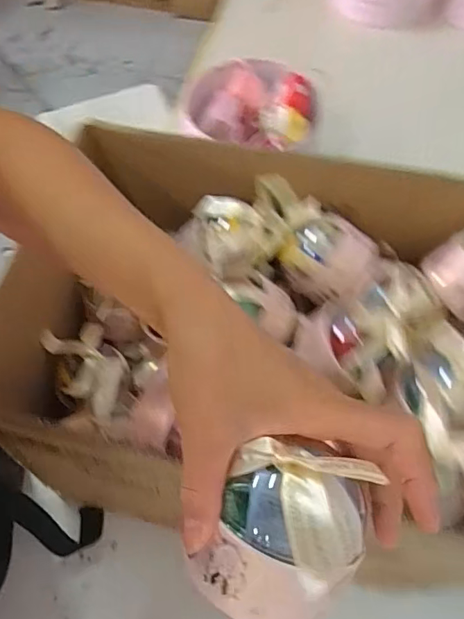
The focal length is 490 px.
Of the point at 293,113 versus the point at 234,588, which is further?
the point at 293,113

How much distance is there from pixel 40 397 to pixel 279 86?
0.66 meters

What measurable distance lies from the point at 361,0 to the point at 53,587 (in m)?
1.34

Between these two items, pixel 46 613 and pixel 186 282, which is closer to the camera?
pixel 186 282

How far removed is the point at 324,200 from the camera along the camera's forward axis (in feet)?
1.83

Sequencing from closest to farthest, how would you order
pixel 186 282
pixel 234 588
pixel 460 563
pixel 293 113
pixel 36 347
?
pixel 234 588 → pixel 186 282 → pixel 460 563 → pixel 36 347 → pixel 293 113

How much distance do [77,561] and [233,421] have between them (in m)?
0.49

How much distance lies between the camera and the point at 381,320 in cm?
43.1

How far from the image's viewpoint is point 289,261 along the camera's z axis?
534 mm

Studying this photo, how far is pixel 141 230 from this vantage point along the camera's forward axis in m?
0.26

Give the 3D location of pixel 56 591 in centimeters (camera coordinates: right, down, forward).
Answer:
(-21.9, 35.2, 55.2)

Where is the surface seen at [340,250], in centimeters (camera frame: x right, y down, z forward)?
(10.2, -5.4, 51.5)

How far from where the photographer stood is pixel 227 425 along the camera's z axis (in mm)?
220

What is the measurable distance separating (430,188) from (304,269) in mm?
134

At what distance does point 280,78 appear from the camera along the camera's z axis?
90.2 cm

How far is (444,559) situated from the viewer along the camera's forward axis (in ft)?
1.41

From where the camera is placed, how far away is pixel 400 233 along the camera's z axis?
0.56m

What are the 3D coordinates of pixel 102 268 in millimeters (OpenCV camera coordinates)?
(-74, -22, 276)

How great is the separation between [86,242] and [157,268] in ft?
0.17

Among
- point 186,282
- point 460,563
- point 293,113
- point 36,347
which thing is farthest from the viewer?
point 293,113

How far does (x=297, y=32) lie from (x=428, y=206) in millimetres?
923

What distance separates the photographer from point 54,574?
562 millimetres

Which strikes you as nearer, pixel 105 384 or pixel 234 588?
pixel 234 588
